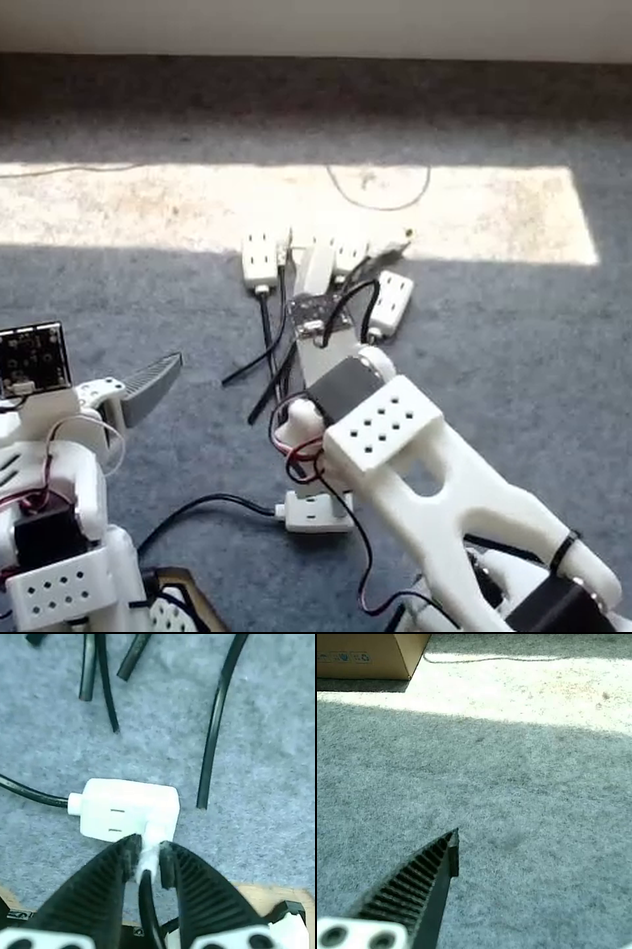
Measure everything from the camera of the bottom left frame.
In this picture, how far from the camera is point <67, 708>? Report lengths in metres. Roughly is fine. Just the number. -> 0.12
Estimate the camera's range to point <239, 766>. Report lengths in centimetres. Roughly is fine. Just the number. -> 13
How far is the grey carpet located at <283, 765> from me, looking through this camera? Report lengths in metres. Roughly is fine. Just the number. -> 0.13
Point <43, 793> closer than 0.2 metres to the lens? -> Yes
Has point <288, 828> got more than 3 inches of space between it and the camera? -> Yes
